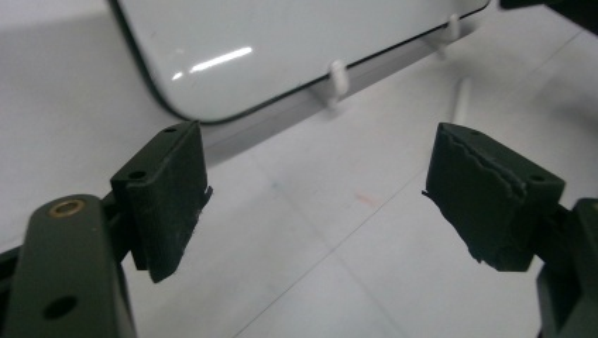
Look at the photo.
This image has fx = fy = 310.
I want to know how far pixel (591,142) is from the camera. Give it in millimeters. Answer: 296 millimeters.
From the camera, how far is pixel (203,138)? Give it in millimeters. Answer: 185 millimeters.
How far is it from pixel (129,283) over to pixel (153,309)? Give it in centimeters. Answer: 1.6 centimeters.
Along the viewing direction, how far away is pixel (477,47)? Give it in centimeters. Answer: 34.4 centimeters.
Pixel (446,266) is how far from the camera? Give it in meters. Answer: 0.179 meters.
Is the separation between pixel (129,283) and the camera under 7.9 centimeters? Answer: No.
